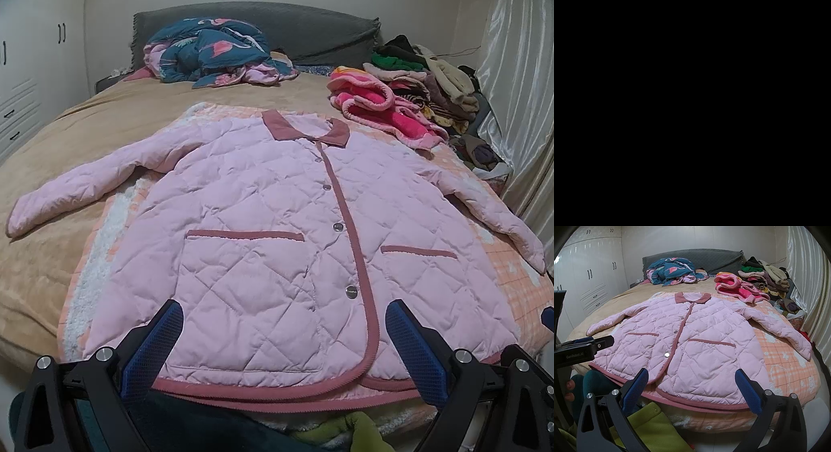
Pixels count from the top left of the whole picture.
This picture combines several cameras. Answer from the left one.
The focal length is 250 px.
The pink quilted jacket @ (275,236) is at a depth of 0.297 meters.
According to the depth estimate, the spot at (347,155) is 0.522 meters from the camera.
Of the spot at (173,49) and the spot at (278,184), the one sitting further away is the spot at (173,49).
